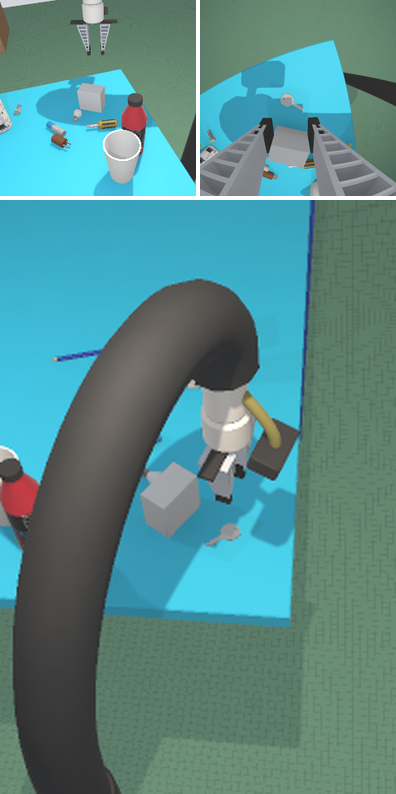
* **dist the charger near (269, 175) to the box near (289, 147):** 18 centimeters
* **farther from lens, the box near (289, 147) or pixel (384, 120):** Pixel (384, 120)
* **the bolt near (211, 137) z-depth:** 26 centimeters
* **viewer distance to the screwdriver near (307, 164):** 26 centimeters
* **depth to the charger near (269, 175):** 28 centimeters
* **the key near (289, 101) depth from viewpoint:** 24 centimeters
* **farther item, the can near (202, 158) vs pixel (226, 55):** Pixel (226, 55)
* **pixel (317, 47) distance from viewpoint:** 21 centimeters
